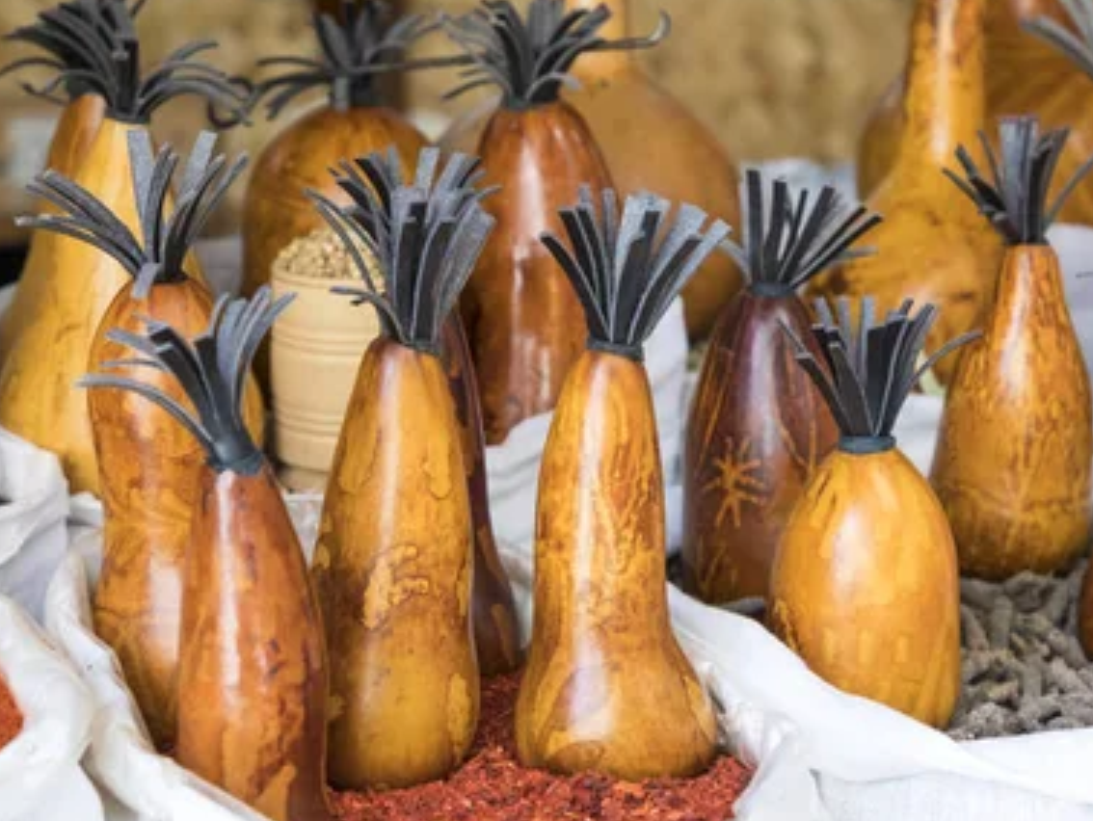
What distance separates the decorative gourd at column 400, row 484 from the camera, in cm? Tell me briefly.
In camera coordinates, the decorative gourd at column 400, row 484 has a depth of 140.5 cm.
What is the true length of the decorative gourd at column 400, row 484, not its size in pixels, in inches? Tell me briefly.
Along its longest axis, the decorative gourd at column 400, row 484 measures 11.4 in.
